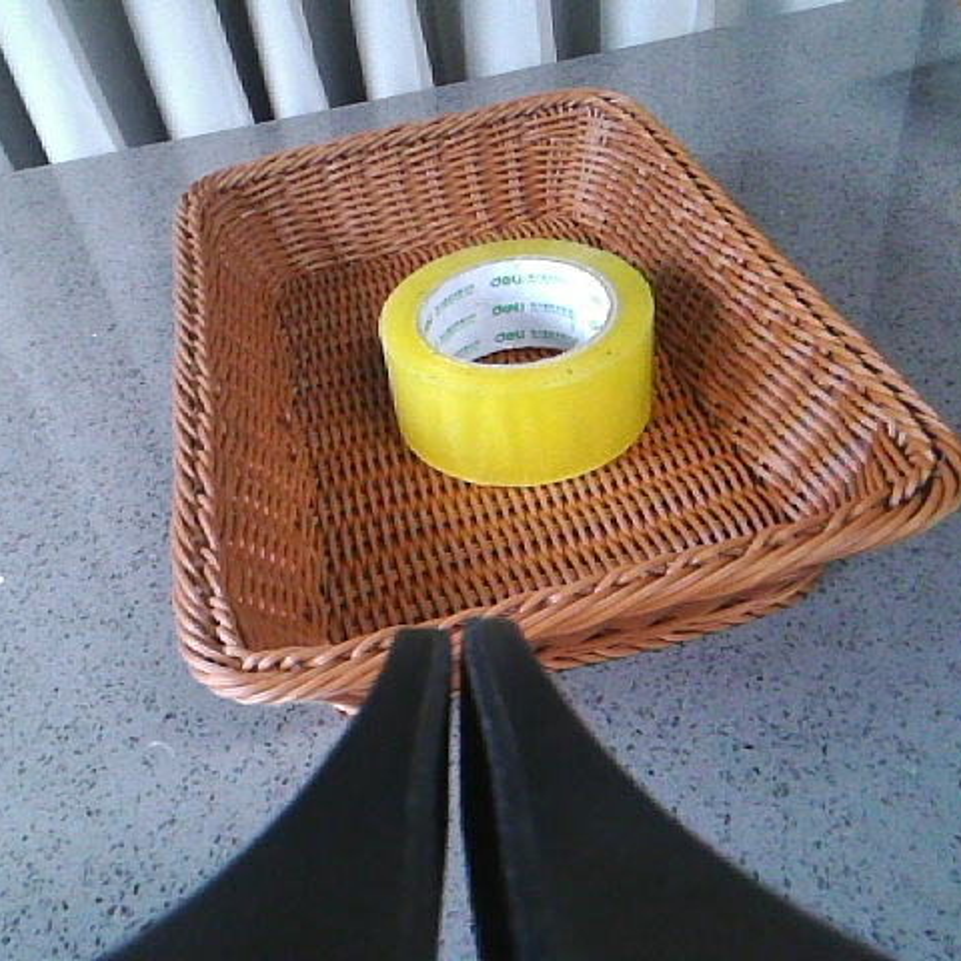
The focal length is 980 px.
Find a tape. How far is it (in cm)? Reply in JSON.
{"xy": [541, 421], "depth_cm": 36.0}
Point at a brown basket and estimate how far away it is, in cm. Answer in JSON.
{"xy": [789, 455], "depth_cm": 35.9}
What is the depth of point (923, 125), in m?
0.588
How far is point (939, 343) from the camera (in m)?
0.436
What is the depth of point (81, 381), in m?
0.492
